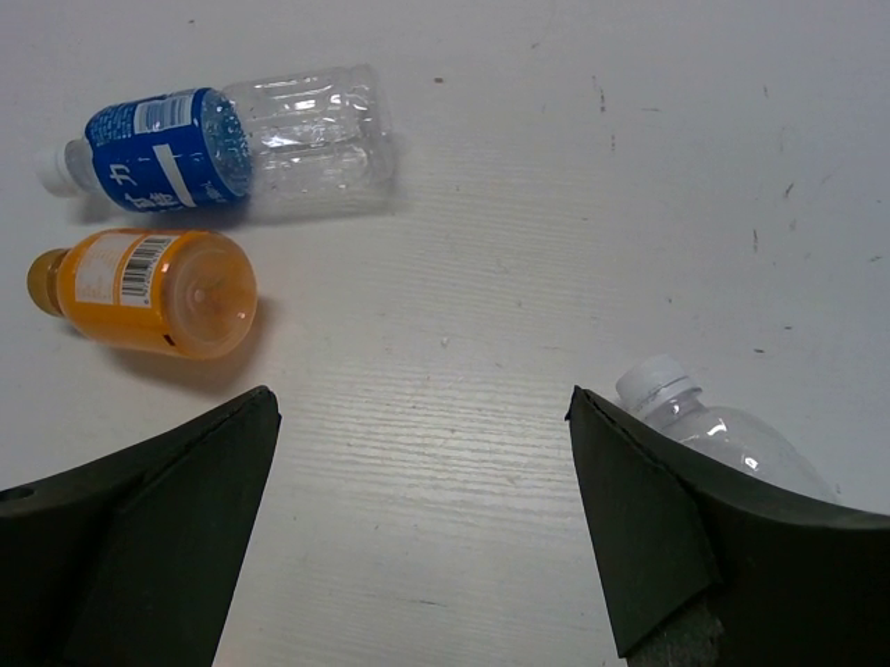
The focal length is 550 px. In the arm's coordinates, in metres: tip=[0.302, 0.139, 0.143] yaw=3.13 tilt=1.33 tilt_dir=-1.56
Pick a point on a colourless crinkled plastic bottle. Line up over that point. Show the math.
Colourless crinkled plastic bottle: pixel (280, 139)
Spot straight below the gripper: (454, 490)
Gap right in the picture ≈ -0.108 m
Gap up in the picture ≈ 0.213 m
Picture right, in the arm's axes = (cos(yaw), sin(yaw)) = (cos(3.13), sin(3.13)) = (-1.000, 0.012)
Picture up, in the arm's axes = (-sin(yaw), cos(yaw)) = (-0.012, -1.000)
Move = gap right × picture right + gap up × picture up = -0.108 × (-1.000, 0.012) + 0.213 × (-0.012, -1.000) = (0.105, -0.214) m
Goal = tip + move = (0.302, 0.139) + (0.105, -0.214) = (0.407, -0.075) m
Length of the move = √(0.105² + (-0.214)²) = 0.238 m
Lined up to begin with (within 0.02 m)? 0.238 ≥ 0.02, so no
